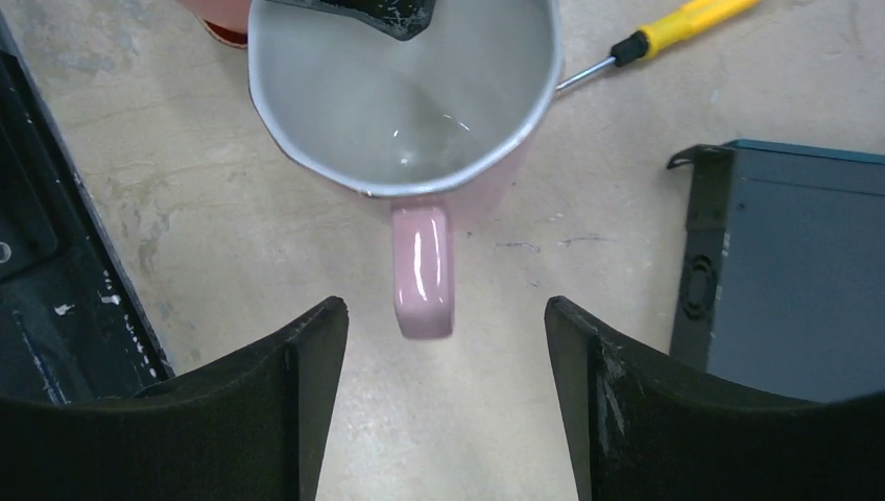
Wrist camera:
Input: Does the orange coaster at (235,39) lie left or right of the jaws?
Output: left
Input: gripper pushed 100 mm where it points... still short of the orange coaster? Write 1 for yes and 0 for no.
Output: 1
